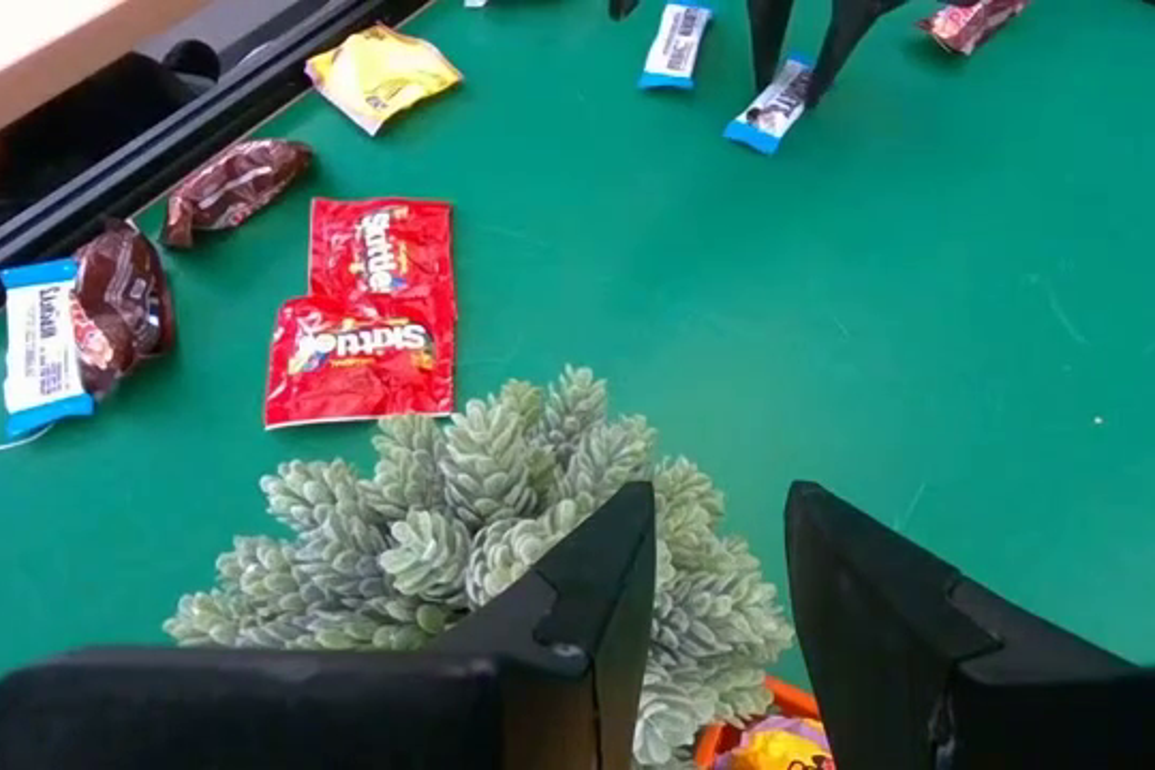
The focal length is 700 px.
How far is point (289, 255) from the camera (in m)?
0.36
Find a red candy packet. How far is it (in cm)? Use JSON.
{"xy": [360, 360], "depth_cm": 31.8}
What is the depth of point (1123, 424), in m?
0.34
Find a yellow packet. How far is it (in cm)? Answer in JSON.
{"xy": [383, 71], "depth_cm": 41.4}
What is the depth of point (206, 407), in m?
0.32
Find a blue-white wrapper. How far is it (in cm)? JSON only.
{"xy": [41, 388], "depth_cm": 30.6}
